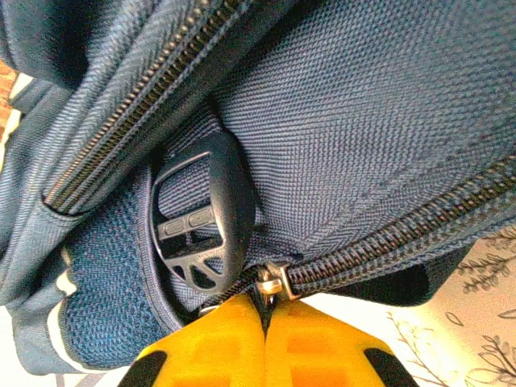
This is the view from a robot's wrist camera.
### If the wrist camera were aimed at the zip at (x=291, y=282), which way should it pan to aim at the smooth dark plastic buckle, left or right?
left

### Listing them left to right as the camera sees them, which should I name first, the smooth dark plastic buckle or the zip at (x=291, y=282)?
the smooth dark plastic buckle

